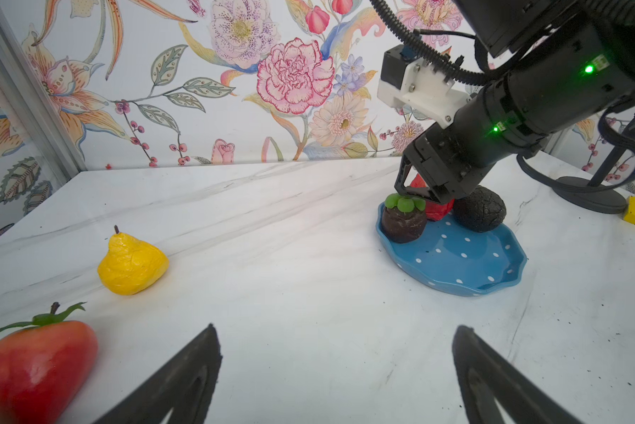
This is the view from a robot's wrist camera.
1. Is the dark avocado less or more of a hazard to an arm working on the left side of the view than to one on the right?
less
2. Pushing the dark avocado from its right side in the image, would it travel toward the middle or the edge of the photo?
the middle
